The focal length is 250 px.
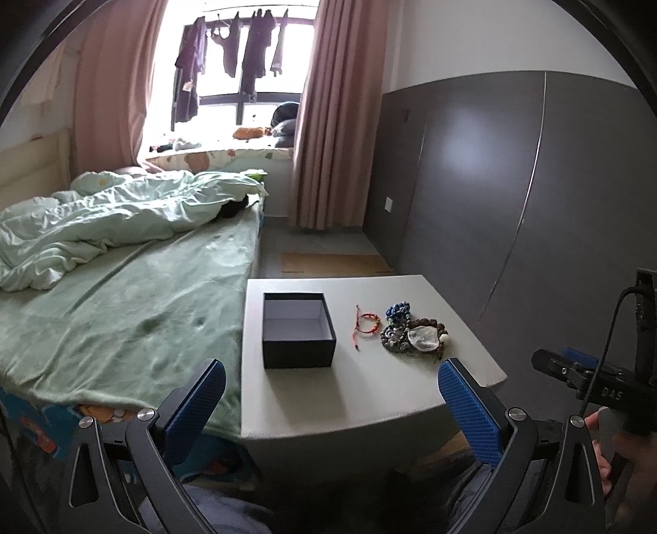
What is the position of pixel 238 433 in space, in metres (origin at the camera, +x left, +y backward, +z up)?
(0.116, -0.267, -0.188)

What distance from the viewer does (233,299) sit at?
477 millimetres

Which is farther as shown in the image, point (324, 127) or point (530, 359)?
point (324, 127)

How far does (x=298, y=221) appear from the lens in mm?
1850

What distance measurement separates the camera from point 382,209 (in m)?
1.663

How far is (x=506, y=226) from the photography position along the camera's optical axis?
0.676 meters

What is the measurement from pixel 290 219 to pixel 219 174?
0.841 metres

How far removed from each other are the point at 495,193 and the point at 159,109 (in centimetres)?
275.0

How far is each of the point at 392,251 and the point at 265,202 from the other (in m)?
1.018

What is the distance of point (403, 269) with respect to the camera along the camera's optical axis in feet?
4.661

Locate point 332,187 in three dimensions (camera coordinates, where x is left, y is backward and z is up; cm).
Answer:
(-1.6, -172.7, 70.4)

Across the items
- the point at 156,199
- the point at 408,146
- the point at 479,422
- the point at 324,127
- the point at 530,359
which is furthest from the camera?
the point at 324,127

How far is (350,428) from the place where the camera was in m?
0.278

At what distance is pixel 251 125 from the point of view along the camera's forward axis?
6.735ft

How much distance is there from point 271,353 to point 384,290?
0.317 metres

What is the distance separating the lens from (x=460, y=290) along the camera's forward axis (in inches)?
37.01

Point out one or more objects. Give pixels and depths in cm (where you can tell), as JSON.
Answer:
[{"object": "open black box", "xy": [298, 336]}, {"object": "white table", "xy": [369, 394], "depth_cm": 32.6}, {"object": "bed", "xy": [123, 295], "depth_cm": 41.6}]

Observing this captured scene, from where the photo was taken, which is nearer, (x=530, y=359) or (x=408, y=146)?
(x=530, y=359)
